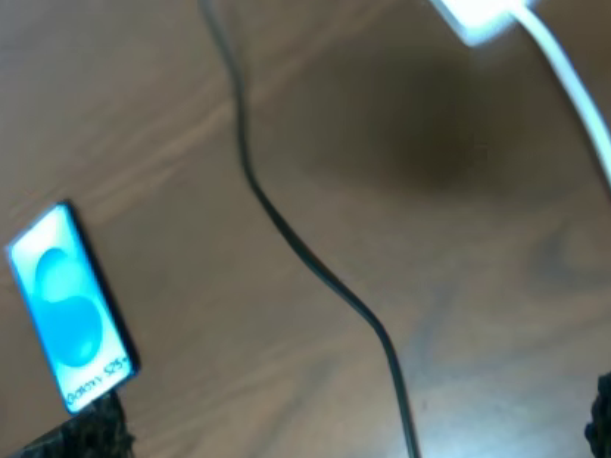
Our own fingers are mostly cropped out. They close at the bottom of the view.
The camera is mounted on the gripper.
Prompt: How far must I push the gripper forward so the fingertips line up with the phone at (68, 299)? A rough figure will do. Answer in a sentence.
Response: Along the gripper's pointing direction, the phone at (68, 299) lies ahead of the fingertips by 10 inches.

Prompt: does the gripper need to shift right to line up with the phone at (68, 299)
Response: No.

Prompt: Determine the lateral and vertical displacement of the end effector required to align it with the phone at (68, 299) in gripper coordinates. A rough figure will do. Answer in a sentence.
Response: The alignment correction needed for the phone at (68, 299) in the gripper frame is 8 inches to the left and 4 inches down.

